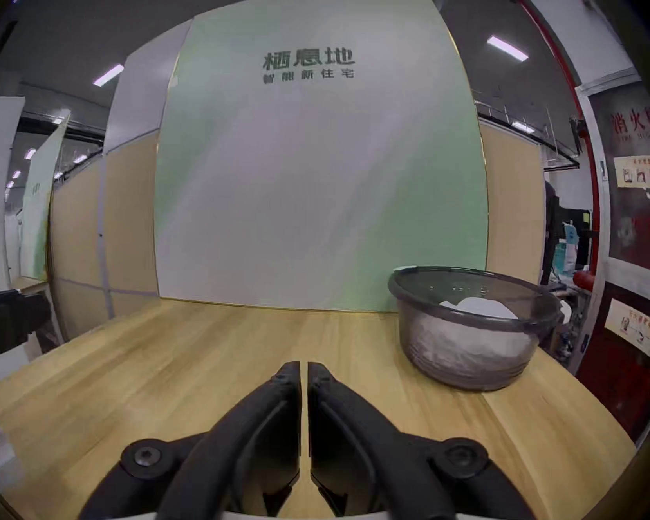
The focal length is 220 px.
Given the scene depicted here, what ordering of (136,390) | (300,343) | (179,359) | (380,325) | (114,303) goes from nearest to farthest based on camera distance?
(136,390) → (179,359) → (300,343) → (380,325) → (114,303)

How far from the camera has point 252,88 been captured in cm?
56.9

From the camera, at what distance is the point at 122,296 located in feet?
2.31

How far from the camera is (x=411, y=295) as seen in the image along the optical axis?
0.33m

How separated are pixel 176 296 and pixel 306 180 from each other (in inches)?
23.53

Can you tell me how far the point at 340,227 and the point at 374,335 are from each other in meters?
0.30

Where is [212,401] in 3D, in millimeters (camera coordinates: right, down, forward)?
(-167, 213, 261)

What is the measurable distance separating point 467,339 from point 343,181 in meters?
0.49

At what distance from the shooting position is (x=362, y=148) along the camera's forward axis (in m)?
0.58

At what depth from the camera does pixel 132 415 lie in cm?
18.3

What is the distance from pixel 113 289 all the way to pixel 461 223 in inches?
55.48

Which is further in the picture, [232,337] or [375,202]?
[375,202]

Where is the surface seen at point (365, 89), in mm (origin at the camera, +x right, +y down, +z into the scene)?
(138, -528, 556)

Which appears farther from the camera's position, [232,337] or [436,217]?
[436,217]

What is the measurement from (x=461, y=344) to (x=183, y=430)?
1.324ft

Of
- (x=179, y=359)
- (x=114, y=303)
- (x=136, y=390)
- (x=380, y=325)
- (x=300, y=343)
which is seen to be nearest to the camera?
(x=136, y=390)

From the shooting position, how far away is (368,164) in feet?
1.93

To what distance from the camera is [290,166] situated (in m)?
0.60

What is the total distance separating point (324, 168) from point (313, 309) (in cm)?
41.0

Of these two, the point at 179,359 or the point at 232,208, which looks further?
the point at 232,208

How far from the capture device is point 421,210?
1.945 feet

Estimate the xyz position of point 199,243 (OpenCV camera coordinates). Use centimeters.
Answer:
(-40.4, -5.6, 64.0)

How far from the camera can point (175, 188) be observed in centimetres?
62.0
